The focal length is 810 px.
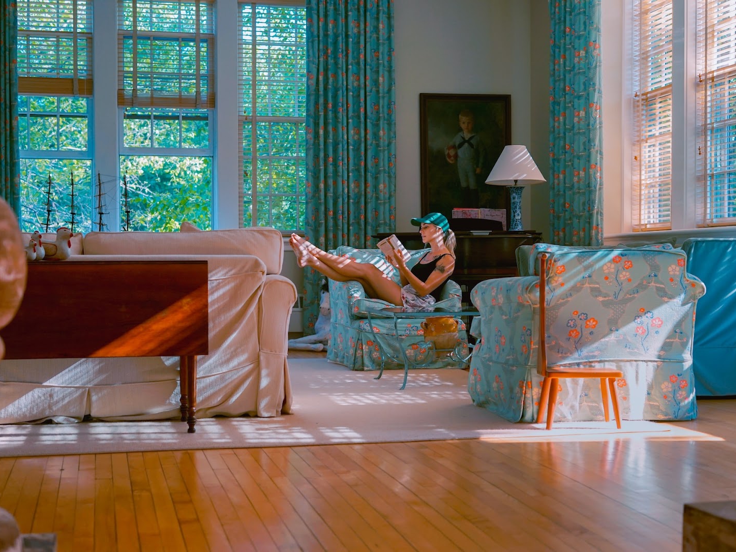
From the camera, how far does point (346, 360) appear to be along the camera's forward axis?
5694 millimetres

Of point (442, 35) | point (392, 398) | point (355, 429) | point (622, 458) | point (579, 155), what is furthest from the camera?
point (442, 35)

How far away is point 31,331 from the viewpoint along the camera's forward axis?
10.3 feet

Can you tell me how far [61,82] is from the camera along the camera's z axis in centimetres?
712

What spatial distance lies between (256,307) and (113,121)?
13.9 feet

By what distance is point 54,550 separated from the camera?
3.29 ft

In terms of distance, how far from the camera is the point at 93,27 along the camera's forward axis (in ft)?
23.3

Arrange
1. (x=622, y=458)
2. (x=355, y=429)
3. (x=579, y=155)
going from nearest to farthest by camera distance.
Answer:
(x=622, y=458) → (x=355, y=429) → (x=579, y=155)

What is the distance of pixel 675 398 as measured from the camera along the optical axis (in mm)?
3618

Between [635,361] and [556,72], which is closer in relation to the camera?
[635,361]

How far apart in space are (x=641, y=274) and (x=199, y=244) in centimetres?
199

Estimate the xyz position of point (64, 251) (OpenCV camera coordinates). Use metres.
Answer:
(-1.24, -0.10, 3.31)

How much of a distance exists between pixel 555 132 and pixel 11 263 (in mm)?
6375

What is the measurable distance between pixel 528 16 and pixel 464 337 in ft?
12.7

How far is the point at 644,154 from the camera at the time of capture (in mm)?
6115

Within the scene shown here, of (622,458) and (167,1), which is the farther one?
(167,1)

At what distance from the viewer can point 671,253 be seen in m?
3.55

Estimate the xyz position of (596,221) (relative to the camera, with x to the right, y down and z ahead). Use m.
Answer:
(1.77, -0.42, 6.23)

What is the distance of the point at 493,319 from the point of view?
3813 mm

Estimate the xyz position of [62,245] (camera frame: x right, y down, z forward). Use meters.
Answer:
(-1.24, -0.12, 3.30)

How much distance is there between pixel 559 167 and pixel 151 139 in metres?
3.63

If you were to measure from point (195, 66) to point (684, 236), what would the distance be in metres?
4.50
